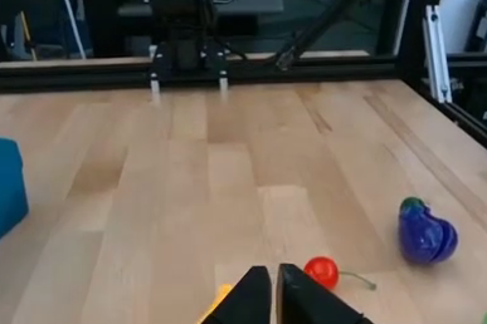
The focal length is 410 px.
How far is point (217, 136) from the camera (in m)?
0.509
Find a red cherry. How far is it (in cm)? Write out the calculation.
Location: (321, 269)
Opposite edges: (310, 260), (338, 280)
Apparent size = √((338 − 310)² + (280 − 260)²) = 34 px
Physical size ≈ 2.3 cm
Depth = focal length × physical size ÷ apparent size = 410 × 2.3 ÷ 34 = 27.7 cm
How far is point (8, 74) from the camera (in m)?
0.670
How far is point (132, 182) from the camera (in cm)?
42.1
